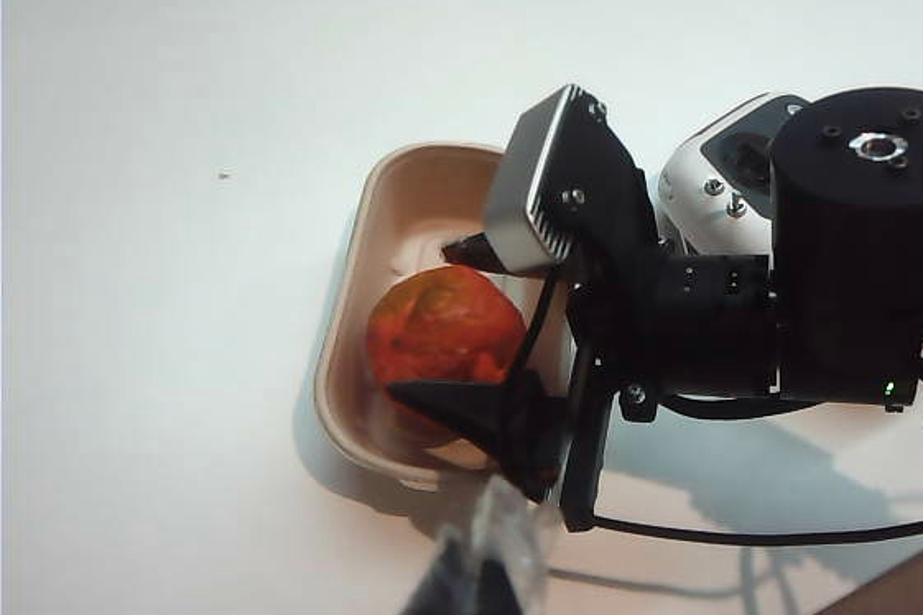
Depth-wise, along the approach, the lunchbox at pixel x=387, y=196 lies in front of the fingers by 307 mm.
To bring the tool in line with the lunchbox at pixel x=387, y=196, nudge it left.
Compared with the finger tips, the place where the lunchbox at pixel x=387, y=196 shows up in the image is higher.
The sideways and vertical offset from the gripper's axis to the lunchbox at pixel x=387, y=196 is 77 mm to the left and 80 mm down.
